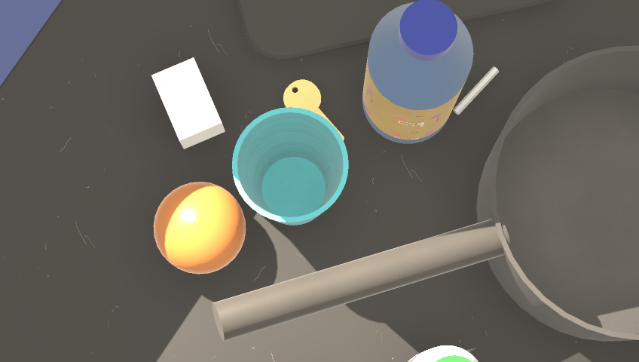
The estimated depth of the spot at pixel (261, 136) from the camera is 0.823 m.
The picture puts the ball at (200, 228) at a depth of 0.829 m.
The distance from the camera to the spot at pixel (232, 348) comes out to 0.874 m.
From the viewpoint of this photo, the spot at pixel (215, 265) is 0.843 m away.
